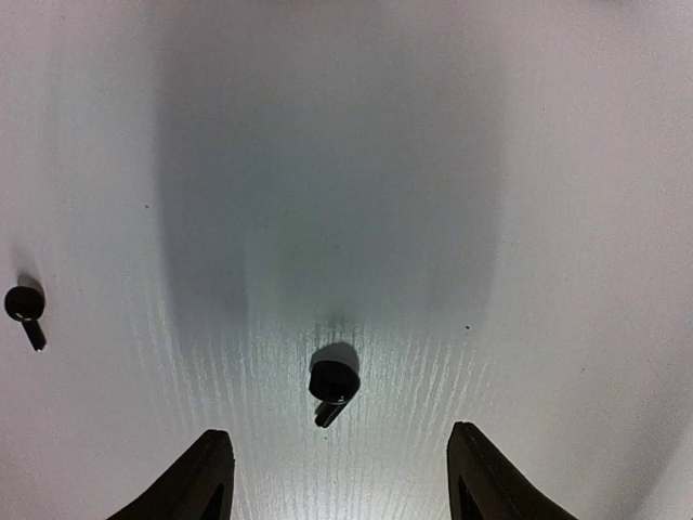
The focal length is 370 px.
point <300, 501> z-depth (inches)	6
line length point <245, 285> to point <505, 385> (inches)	4
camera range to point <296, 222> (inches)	5
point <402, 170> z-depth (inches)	5
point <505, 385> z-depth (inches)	5
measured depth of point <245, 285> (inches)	5
